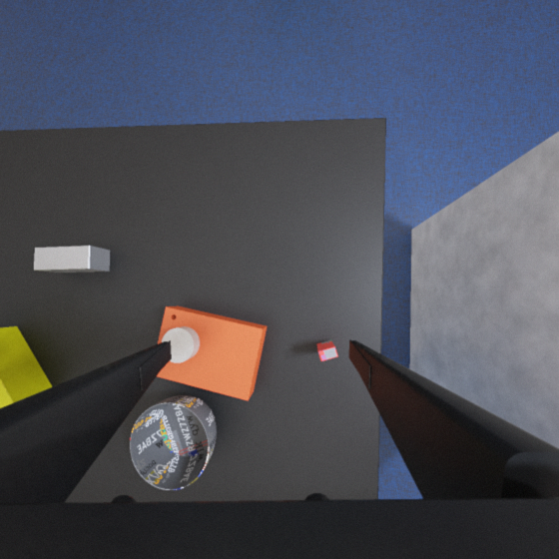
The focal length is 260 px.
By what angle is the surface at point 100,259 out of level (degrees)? about 90 degrees
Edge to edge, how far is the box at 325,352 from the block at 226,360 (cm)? about 7.5 cm
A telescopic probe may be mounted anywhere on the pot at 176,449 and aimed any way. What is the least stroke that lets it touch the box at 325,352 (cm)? about 16.7 cm
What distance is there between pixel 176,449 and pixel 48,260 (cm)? about 33.2 cm
